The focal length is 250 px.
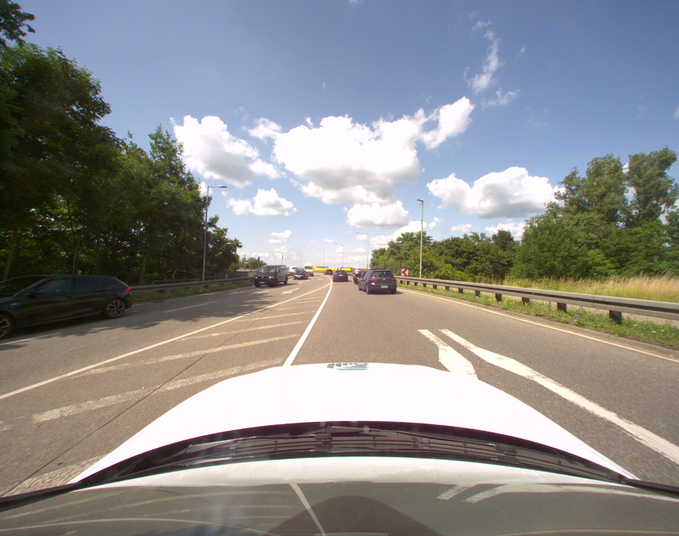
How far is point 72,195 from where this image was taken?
973cm

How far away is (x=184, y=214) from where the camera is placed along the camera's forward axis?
16.0 metres

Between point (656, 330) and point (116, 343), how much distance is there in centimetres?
1105

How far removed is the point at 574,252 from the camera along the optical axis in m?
36.9

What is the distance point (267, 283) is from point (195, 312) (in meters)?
12.9

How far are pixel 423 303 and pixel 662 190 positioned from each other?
52.4 m

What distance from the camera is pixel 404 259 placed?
44.2 meters

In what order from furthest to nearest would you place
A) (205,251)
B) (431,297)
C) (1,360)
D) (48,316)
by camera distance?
(205,251) > (431,297) > (48,316) > (1,360)

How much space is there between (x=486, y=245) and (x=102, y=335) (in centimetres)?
5450

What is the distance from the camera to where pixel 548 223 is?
1608 inches

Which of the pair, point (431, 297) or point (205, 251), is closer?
point (431, 297)

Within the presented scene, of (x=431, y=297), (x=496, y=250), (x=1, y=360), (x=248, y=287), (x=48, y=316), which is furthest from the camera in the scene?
(x=496, y=250)

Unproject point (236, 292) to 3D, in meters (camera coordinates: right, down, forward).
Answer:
(-7.33, 1.78, 17.24)

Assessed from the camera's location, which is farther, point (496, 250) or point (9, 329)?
point (496, 250)

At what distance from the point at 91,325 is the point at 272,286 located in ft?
53.0

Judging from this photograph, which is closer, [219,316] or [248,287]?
[219,316]

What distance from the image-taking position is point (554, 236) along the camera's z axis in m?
39.6

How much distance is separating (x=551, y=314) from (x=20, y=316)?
13.5 m

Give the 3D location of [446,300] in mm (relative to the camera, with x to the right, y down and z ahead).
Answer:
(4755, 1552, 11829)

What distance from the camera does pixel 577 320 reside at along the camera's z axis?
20.1ft

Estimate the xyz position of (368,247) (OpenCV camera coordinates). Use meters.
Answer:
(4.83, -3.64, 50.72)

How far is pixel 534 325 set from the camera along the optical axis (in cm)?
657

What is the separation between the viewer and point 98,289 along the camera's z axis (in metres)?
7.84
